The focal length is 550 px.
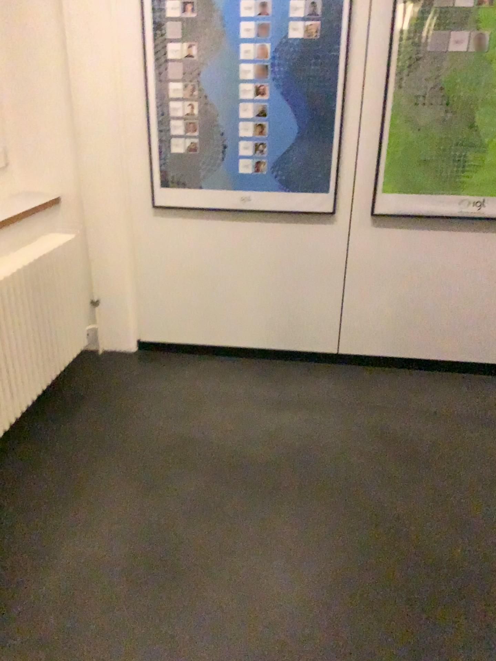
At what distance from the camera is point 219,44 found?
2.46 metres

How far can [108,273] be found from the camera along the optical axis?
2994mm

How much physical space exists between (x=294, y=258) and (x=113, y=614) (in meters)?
1.85

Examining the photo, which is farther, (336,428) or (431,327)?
(431,327)

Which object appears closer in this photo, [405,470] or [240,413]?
[405,470]

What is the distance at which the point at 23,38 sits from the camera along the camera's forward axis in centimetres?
253

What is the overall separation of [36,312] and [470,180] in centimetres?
204

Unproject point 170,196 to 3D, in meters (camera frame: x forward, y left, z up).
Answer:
(2.78, 0.39, 0.64)

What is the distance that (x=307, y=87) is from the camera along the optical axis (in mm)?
2492

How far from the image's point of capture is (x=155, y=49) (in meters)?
2.50

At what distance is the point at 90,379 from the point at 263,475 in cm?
114

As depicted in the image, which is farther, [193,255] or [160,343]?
[160,343]

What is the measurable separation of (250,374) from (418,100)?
1536 mm

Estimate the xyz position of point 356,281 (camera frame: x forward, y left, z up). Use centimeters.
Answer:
(286, -57, 22)

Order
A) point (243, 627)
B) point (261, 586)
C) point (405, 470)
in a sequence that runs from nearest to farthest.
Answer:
point (243, 627), point (261, 586), point (405, 470)

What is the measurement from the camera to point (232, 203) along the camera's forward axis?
9.05 ft

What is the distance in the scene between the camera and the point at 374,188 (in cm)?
267

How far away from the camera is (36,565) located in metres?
1.74

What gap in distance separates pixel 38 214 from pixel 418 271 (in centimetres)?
190

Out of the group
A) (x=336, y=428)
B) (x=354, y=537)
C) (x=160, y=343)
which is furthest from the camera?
(x=160, y=343)

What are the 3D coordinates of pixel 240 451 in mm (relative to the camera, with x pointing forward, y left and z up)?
(2287, 28, -536)

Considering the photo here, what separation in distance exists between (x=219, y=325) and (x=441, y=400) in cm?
122

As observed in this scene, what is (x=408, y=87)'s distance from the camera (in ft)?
8.02
